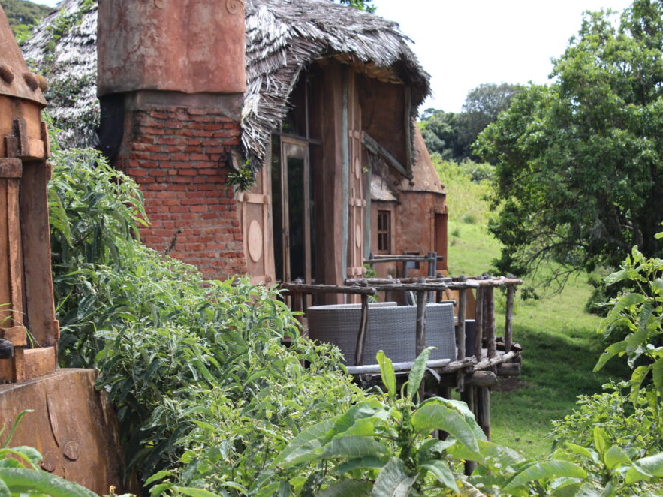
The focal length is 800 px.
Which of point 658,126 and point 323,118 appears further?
point 658,126

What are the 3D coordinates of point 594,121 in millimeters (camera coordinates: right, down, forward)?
(5091, -2452, 15528)

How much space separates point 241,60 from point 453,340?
11.6ft

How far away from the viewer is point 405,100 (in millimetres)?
12346

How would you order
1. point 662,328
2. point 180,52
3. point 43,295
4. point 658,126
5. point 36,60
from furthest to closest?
point 658,126
point 36,60
point 180,52
point 43,295
point 662,328

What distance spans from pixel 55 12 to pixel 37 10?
28.6 metres

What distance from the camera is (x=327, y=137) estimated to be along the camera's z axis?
1029 centimetres

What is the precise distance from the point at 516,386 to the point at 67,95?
1132 centimetres

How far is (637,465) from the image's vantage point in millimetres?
2030

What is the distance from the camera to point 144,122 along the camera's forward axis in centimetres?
718

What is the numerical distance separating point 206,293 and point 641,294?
9.77 feet

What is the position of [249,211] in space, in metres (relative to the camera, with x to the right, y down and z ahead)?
(-0.85, -0.39, 8.26)

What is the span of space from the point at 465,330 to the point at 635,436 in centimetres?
635

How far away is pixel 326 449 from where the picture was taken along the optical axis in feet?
6.50

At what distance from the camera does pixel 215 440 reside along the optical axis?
288 centimetres

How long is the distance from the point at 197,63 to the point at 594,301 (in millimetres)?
14004

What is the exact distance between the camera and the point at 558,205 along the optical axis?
15.7 meters

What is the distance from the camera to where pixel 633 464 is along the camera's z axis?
2.00m

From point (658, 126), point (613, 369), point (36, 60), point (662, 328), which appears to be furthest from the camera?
point (613, 369)

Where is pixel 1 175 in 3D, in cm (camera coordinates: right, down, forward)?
(-145, -32, 348)

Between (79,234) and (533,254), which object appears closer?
(79,234)

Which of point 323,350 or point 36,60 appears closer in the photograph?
point 323,350

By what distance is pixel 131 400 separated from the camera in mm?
4054
